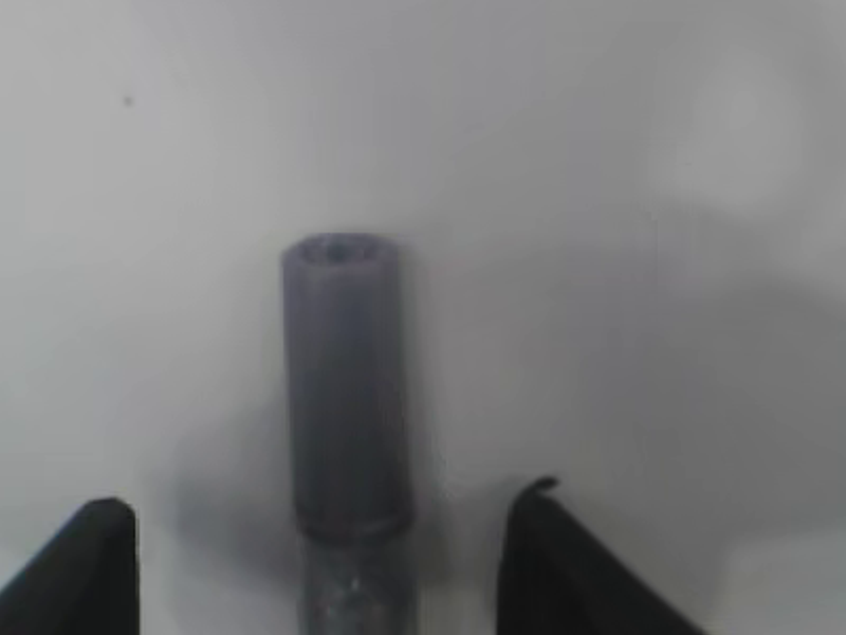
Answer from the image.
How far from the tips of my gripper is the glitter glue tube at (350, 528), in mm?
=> 13 millimeters.
